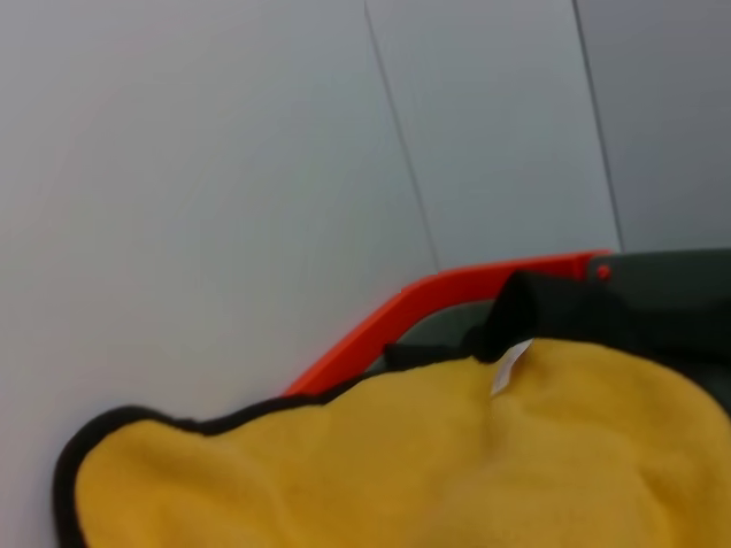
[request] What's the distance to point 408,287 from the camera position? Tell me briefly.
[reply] Maybe 0.478 m.
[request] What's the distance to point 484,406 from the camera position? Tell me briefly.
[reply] Maybe 0.349 m.
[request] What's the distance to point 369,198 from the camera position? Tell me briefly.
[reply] Maybe 0.452 m.
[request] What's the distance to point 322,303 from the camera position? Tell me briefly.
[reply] Maybe 0.408 m.
